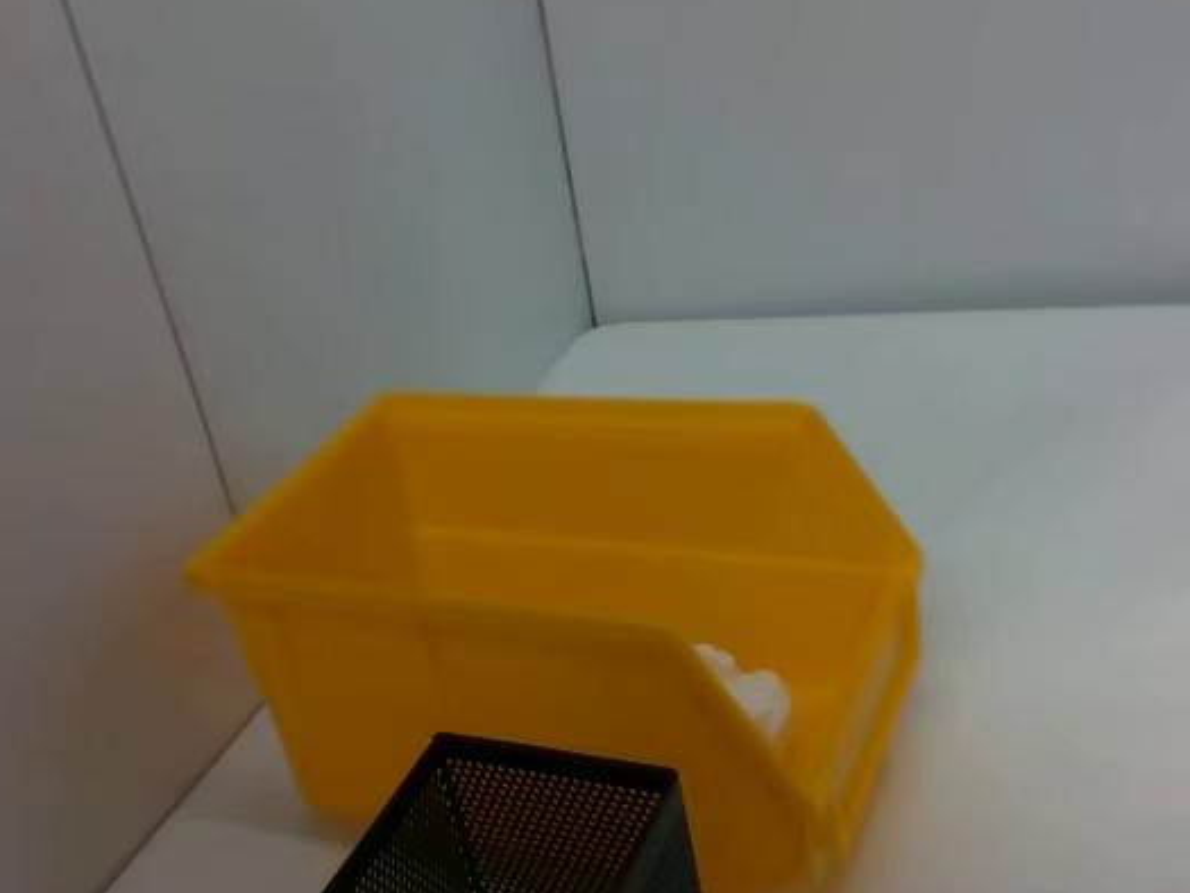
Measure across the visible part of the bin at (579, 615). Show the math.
Actual size ≈ 24.1 cm
Edge pixels: (225, 529), (906, 702)
Size in pixels = sqrt((906 - 225)^2 + (702 - 529)^2) = 703 px
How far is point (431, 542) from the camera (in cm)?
58.0
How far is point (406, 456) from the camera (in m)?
0.567
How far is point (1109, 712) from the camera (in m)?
0.488
